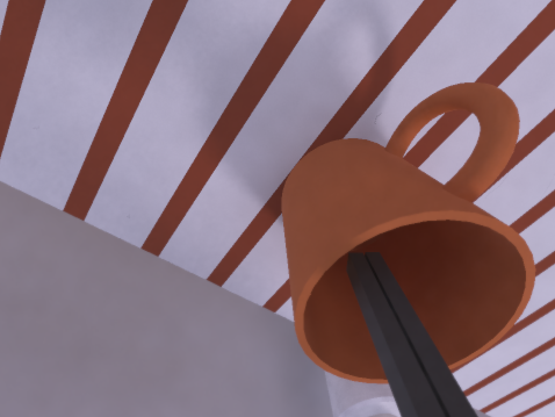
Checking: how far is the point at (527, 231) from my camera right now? about 7.5 inches
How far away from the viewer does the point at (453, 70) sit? about 5.5 inches
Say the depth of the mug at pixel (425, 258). about 5.7 inches
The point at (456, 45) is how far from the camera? about 5.3 inches
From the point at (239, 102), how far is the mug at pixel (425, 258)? about 5.2 inches
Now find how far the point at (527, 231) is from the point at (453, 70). about 5.4 inches
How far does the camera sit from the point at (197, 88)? about 5.5 inches
